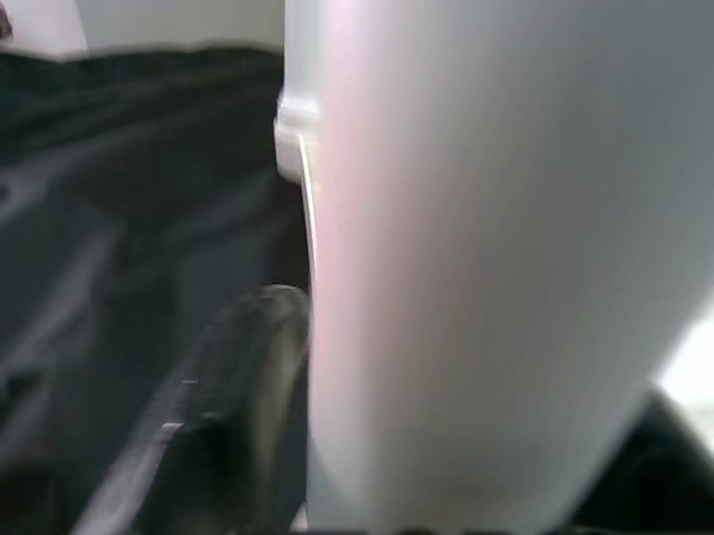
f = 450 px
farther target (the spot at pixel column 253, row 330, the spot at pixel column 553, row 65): The spot at pixel column 253, row 330.
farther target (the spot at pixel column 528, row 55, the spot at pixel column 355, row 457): The spot at pixel column 355, row 457.
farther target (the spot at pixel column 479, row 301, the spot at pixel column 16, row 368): The spot at pixel column 16, row 368.
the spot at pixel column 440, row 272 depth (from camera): 5 centimeters.
